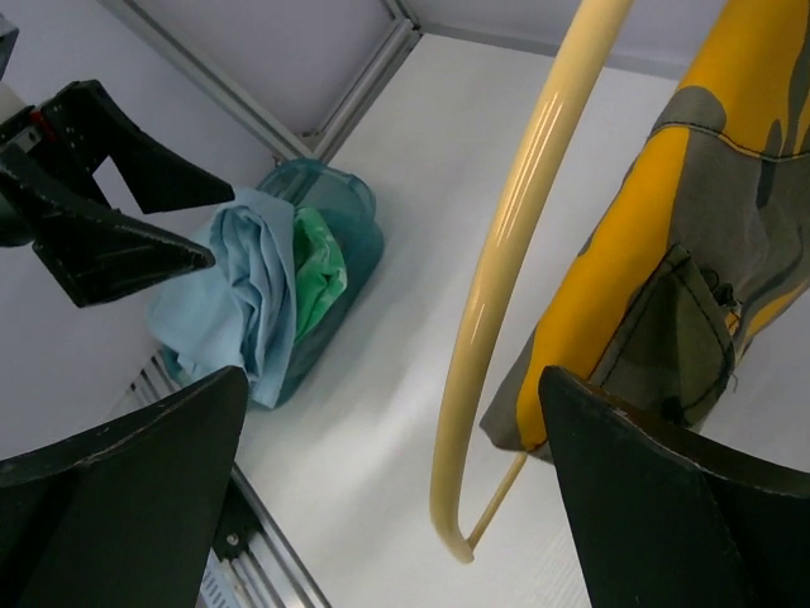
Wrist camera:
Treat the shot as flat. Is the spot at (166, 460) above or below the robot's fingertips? Below
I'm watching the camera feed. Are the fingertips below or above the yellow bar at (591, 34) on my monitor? Below
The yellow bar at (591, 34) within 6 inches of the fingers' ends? Yes
